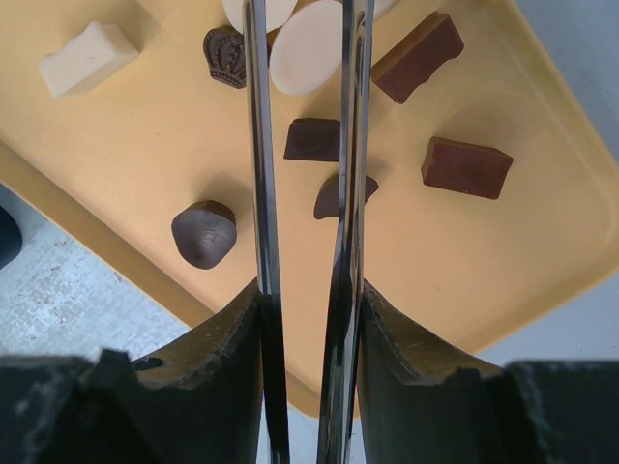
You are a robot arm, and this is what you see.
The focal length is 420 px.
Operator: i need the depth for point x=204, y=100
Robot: 19.1 cm
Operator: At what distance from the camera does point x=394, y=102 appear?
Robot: 18.7 cm
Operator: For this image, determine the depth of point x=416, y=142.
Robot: 19.5 cm
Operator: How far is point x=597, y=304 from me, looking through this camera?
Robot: 23.5 cm
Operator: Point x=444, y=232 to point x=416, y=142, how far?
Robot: 5.1 cm
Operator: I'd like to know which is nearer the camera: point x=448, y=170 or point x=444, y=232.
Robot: Point x=448, y=170
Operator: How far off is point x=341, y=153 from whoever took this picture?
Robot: 17.3 cm
